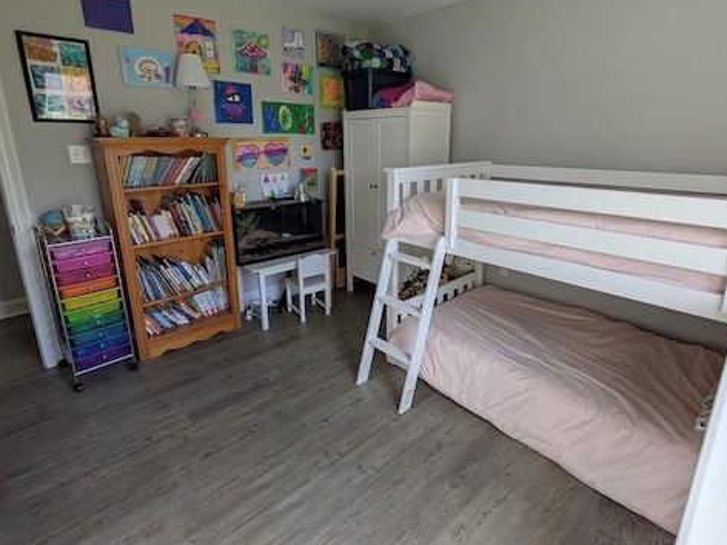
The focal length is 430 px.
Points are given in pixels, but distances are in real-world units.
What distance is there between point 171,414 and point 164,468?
36cm

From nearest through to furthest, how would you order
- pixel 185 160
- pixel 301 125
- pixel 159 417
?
pixel 159 417
pixel 185 160
pixel 301 125

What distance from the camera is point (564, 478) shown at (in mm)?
1859

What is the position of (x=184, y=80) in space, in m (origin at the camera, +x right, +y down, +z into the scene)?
(-1.11, -1.19, 2.57)

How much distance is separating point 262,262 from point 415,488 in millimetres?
1880

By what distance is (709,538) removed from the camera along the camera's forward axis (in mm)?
1145

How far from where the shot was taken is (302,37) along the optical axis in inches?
125

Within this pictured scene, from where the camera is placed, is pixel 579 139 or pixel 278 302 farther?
pixel 278 302

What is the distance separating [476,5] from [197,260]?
2.65 m

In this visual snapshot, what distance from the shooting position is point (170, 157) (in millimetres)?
2619

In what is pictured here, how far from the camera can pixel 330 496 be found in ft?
5.88

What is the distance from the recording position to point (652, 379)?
6.48 feet

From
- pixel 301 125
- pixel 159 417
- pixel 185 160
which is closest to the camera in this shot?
pixel 159 417

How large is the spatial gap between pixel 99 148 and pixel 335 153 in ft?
5.98

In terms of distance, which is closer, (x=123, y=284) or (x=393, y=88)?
(x=123, y=284)

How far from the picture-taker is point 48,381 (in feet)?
8.32

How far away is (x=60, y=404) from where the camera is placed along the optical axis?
2.34 m

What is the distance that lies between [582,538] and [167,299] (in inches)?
97.6

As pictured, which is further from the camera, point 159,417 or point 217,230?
point 217,230

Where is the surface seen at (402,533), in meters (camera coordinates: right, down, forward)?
(0.15, 0.95, 1.64)

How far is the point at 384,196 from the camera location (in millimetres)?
3232

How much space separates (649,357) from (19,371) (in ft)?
11.5

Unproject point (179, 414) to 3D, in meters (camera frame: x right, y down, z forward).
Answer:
(-0.94, 0.72, 2.25)
